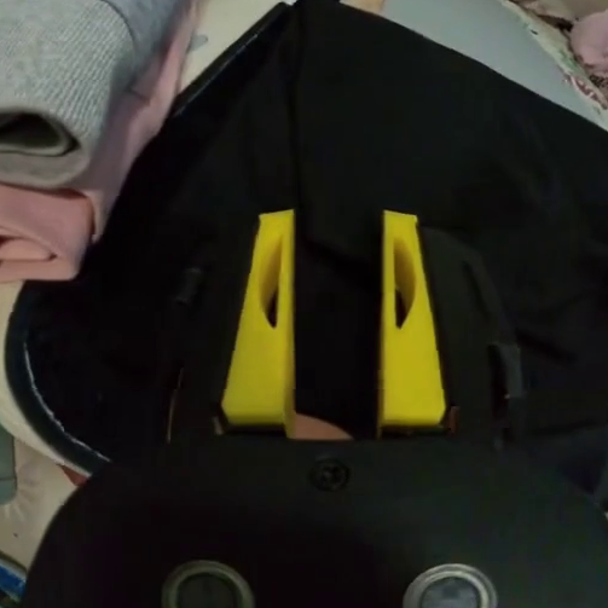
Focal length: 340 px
Please report the distance between the lens and the point at (206, 142). Reply in plain English. Answer: 20.0 centimeters from the camera.
Looking at this photo, what's the depth of the point at (75, 230)? Reply in plain English. Answer: Roughly 13.0 centimeters from the viewpoint.
Straight-line distance, the point at (607, 100) to the point at (258, 33)? Reply in plain English. Answer: Best guess: 108.2 centimeters.
From where the camera stands, is the point at (540, 62) or the point at (258, 33) closer? Reply in plain English. Answer: The point at (258, 33) is closer to the camera.
Find the distance between the point at (62, 296) and the camera. Reply in plain English. Answer: About 14.6 centimeters.
Length of the straight line joining the point at (485, 54) and the point at (540, 62)? Reply in plain English. Answer: Somewhere around 32.0 centimeters.
Estimate depth: the point at (485, 54). Reply in plain English. Answer: Approximately 39.0 centimeters.
